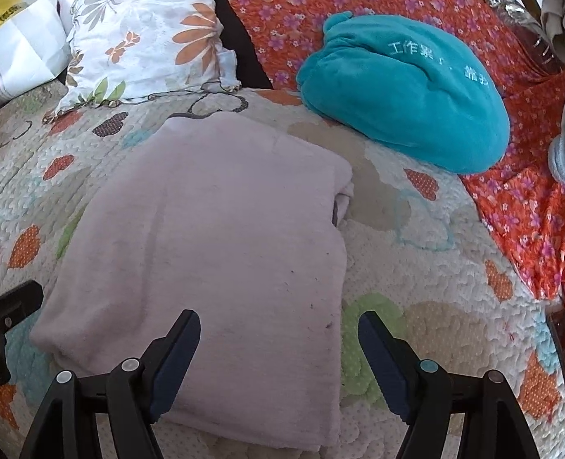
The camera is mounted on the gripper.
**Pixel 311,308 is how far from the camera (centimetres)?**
approx. 14.8 cm

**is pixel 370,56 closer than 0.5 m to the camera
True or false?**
true

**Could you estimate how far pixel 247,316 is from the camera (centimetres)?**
approx. 14.4 cm

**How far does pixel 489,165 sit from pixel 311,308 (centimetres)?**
approx. 41.1 cm

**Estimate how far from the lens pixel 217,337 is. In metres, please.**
approx. 0.135 m

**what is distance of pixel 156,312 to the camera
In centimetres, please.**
approx. 13.9 cm

